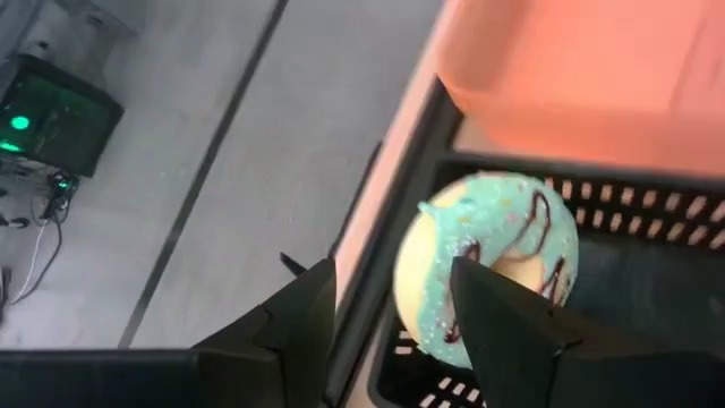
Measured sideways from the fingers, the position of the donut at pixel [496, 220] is 4 cm to the right.
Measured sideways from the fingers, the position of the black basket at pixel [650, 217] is 11 cm to the right.
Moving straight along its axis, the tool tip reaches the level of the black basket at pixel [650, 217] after 4 cm.
